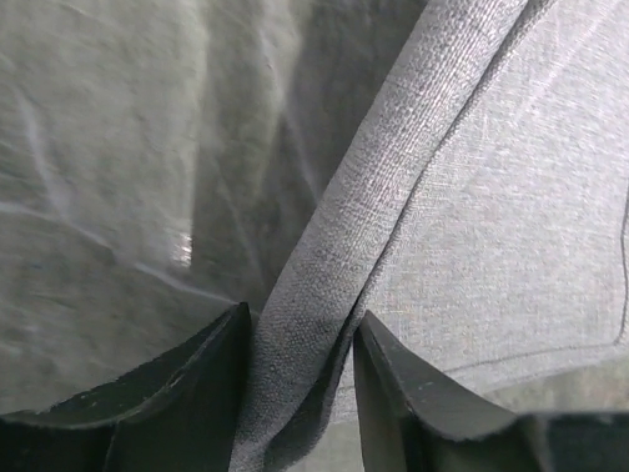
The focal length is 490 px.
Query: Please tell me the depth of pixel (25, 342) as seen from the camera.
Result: approx. 12 cm
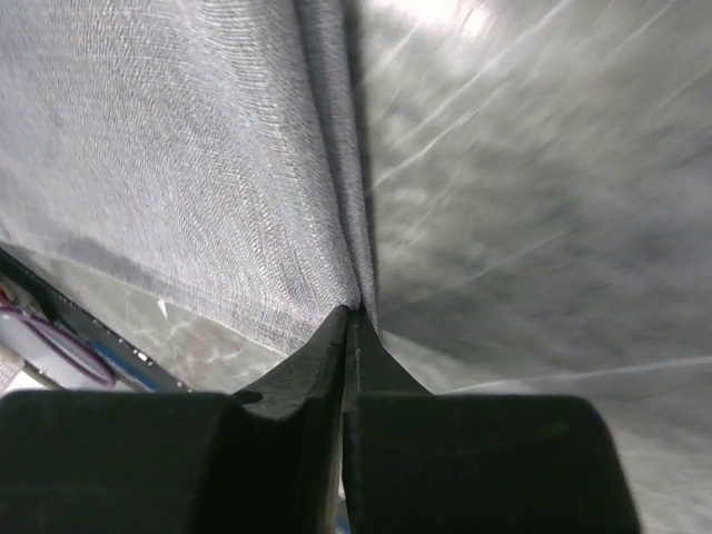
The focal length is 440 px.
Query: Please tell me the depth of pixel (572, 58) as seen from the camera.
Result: approx. 7 cm
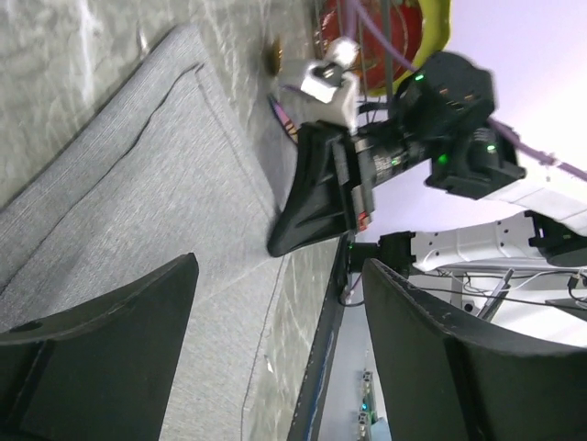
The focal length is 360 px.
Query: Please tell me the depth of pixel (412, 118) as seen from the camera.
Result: approx. 32 cm
